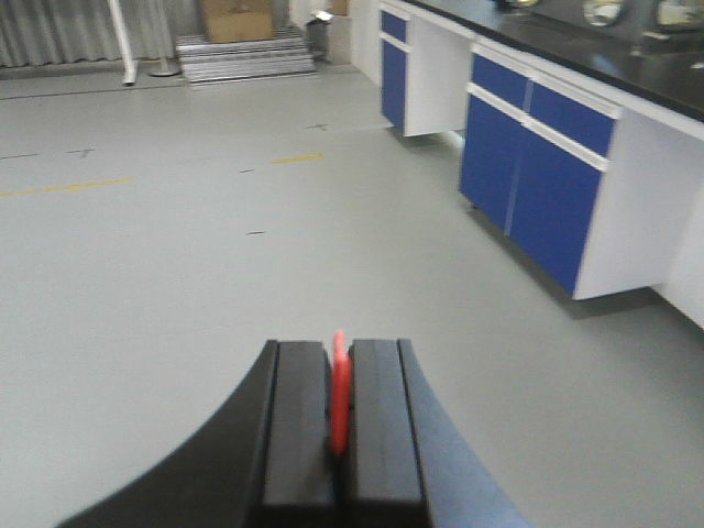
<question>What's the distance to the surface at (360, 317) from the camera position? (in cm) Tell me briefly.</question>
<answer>The surface at (360, 317) has a depth from the camera of 169 centimeters.</answer>
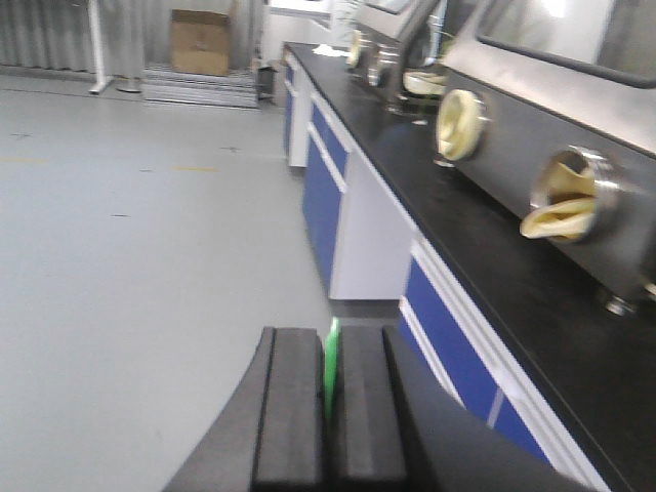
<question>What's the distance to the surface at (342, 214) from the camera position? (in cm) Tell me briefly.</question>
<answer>The surface at (342, 214) has a depth from the camera of 172 centimeters.</answer>
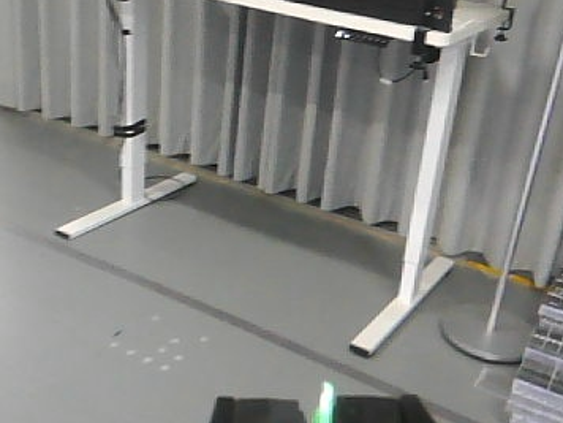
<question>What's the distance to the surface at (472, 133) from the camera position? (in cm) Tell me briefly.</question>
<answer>The surface at (472, 133) has a depth from the camera of 242 centimeters.</answer>
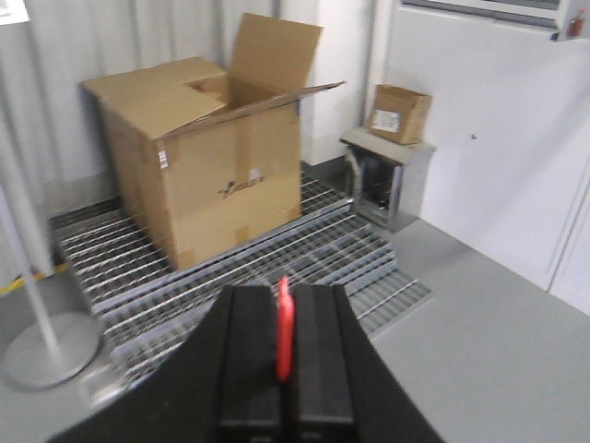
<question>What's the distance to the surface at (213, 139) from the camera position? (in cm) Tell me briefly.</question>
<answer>The surface at (213, 139) has a depth from the camera of 126 centimeters.</answer>
